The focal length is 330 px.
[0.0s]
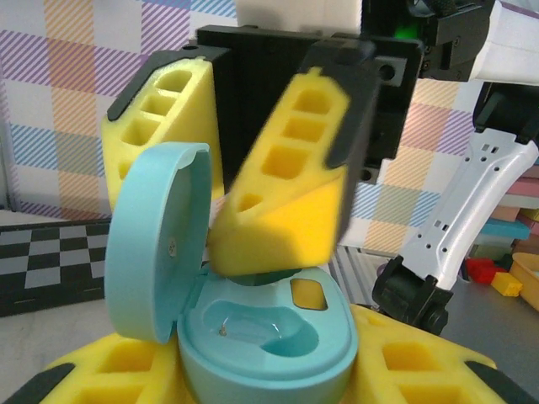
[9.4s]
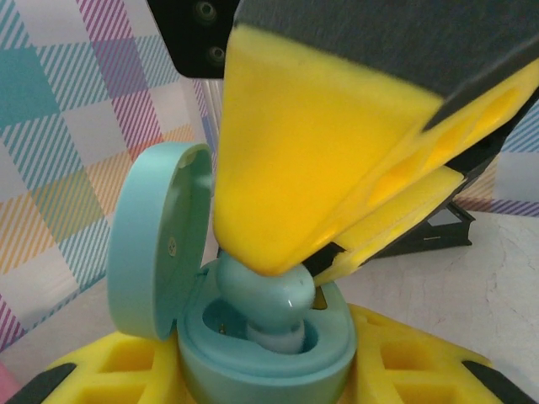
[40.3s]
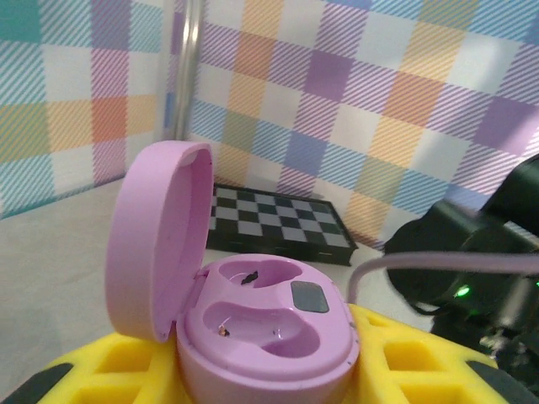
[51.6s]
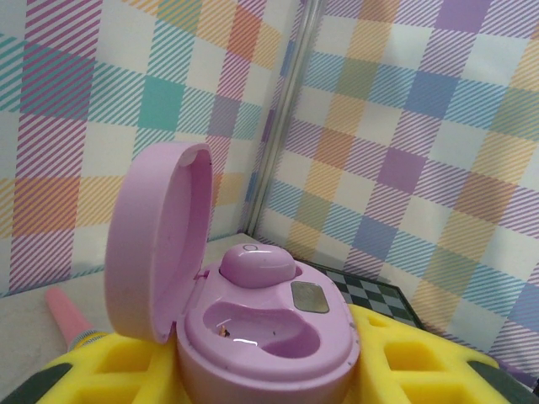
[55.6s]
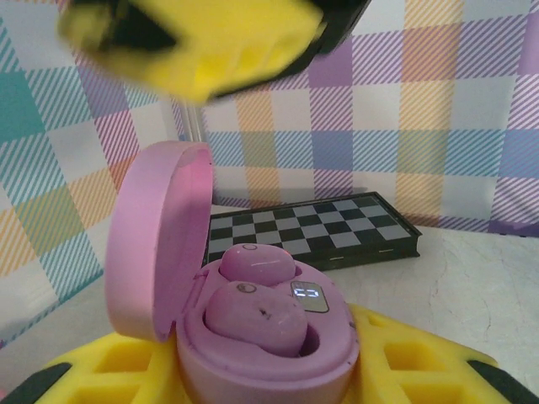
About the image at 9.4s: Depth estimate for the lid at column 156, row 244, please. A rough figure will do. 0.05 m
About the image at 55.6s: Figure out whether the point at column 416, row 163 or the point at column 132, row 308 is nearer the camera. the point at column 132, row 308
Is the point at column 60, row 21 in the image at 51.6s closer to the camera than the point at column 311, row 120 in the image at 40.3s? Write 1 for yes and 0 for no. 1
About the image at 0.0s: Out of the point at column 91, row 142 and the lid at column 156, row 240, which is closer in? the lid at column 156, row 240
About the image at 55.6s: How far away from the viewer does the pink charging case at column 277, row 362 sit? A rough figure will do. 0.06 m
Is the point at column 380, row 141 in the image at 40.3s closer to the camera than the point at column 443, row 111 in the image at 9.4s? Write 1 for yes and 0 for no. 0
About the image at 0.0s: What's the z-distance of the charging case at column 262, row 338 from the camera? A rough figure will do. 0.07 m
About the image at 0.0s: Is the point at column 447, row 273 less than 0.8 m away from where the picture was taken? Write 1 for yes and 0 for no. 1
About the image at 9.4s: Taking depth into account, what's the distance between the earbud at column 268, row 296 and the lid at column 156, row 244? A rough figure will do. 0.02 m
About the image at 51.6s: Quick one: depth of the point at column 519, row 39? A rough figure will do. 0.63 m
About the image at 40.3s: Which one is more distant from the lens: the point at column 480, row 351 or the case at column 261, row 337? the point at column 480, row 351
